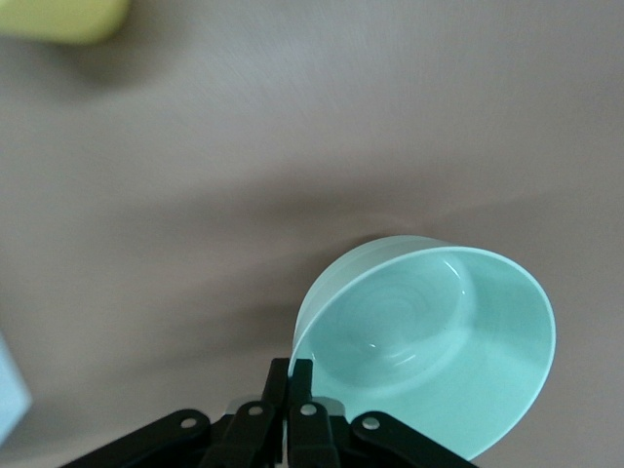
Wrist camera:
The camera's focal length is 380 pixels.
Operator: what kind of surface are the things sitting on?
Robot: a plain, greyish surface
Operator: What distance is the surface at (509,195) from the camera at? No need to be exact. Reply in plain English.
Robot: It's roughly 209 mm from the lens.
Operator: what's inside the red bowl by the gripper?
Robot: the bowl by the gripper is actually mint green, and it looks empty.
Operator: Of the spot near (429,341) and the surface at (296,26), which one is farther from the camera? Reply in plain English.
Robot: That's the spot near (429,341).
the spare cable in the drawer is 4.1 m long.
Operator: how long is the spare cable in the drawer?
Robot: the spare cable is 4.1 m long.
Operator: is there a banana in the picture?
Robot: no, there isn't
